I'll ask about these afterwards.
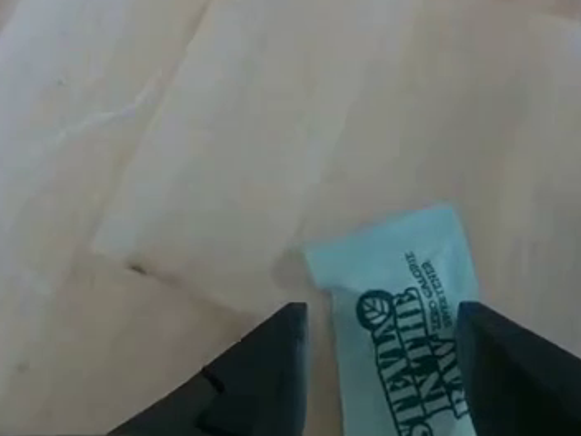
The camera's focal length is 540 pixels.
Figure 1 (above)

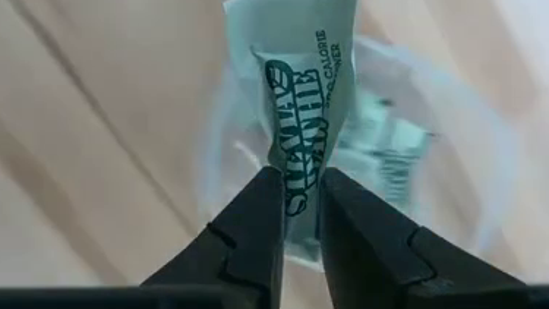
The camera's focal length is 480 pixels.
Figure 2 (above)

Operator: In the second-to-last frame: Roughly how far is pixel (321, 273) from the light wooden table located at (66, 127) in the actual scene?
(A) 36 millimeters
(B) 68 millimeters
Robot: (B) 68 millimeters
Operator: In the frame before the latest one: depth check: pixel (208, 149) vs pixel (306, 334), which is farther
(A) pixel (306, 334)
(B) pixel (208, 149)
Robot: (B) pixel (208, 149)
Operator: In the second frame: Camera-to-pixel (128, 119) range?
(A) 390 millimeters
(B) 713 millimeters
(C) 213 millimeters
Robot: (C) 213 millimeters
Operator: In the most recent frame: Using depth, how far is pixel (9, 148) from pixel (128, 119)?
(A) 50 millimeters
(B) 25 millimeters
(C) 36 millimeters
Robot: (A) 50 millimeters
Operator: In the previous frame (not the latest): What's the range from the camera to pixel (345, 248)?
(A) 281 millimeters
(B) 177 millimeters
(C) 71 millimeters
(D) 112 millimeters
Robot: (D) 112 millimeters
